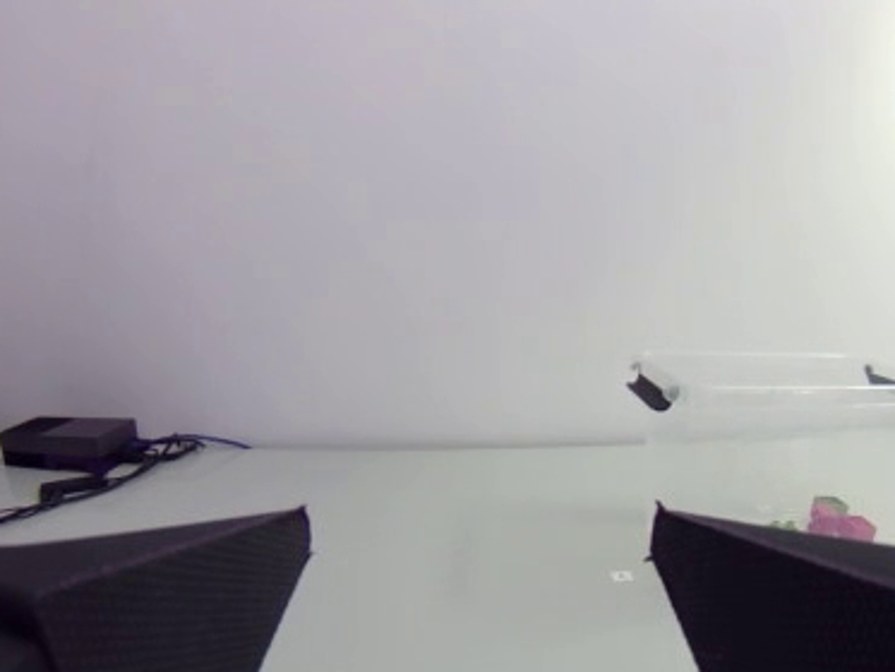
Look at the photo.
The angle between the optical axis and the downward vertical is 84 degrees.
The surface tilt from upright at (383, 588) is 90 degrees.
